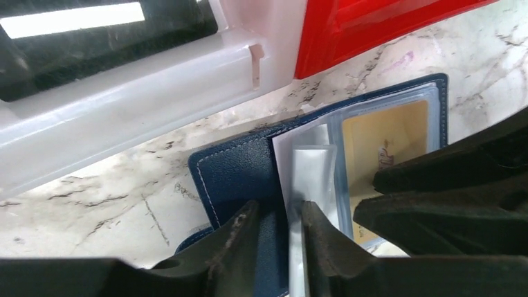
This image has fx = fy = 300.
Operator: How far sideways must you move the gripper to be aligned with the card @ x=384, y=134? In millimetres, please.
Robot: right: 58mm
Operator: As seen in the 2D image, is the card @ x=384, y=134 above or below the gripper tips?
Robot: above
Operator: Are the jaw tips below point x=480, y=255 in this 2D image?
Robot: no
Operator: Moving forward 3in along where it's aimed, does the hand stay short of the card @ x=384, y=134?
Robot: no
